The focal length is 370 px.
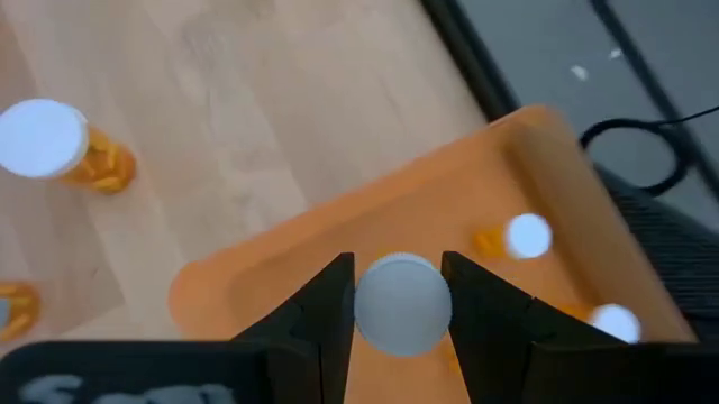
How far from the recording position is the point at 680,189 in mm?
1177

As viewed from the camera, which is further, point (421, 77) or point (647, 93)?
point (647, 93)

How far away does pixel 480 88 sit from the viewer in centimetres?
28.5

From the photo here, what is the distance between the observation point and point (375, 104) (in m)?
0.286

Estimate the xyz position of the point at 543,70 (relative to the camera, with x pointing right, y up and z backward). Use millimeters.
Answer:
(635, 466, -1258)

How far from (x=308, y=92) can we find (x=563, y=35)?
1359 mm

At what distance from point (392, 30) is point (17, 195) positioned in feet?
0.992

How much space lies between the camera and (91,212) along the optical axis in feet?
0.832

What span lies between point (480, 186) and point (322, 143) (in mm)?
126

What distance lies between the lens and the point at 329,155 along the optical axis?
276 mm

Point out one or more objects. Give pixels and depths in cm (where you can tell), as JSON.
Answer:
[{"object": "white-capped medicine bottle", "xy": [402, 305], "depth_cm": 9.5}, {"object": "orange bin", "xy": [335, 249]}]

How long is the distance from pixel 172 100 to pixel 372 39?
163 millimetres

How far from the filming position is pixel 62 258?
0.809 feet

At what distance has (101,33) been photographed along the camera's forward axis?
27.7 centimetres

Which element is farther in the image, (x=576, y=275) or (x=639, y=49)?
(x=639, y=49)

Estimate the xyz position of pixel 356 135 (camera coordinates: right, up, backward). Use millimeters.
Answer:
(-3, 53, -281)

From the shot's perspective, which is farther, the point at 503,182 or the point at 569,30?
the point at 569,30

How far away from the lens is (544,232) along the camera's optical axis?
0.213 metres
